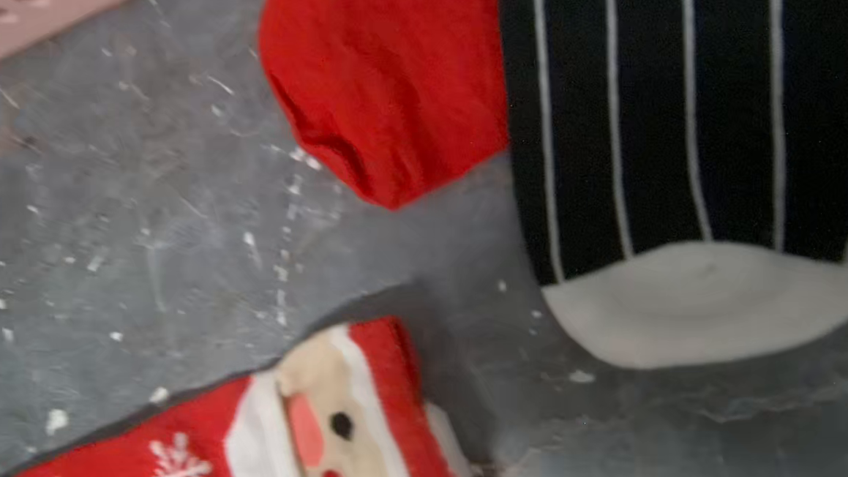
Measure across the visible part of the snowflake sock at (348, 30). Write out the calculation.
Real span: about 7.1 cm
Edge pixels: (260, 39), (496, 17)
Span in pixels = sqrt((496 - 260)^2 + (39 - 17)^2) = 237 px
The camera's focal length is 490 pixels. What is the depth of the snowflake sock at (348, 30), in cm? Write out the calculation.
Distance from the camera = focal length * real span / span in pixels = 490 * 7.1 / 237 = 14.7 cm
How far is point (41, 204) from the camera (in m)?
0.19
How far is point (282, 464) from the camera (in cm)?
15.5
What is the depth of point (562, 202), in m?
0.13
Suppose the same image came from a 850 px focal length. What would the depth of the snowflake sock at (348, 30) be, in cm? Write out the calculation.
Distance from the camera = focal length * real span / span in pixels = 850 * 7.1 / 237 = 25.5 cm
